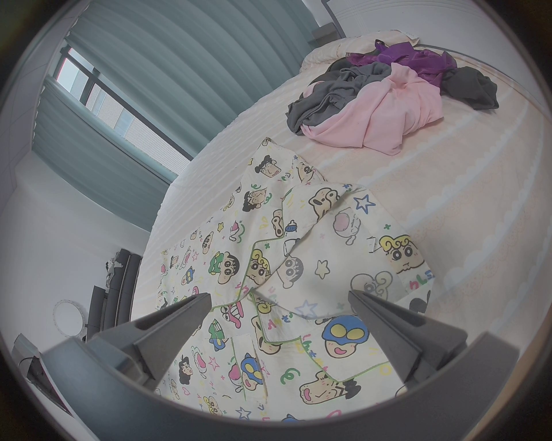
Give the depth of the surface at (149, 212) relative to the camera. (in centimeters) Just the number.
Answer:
178.1
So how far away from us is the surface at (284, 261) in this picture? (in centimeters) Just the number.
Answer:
19.9
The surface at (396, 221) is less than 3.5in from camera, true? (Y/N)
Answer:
N
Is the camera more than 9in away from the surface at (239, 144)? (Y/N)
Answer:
Y
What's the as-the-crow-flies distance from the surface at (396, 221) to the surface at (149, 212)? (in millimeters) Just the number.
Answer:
2587
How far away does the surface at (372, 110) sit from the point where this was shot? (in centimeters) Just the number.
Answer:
16.9
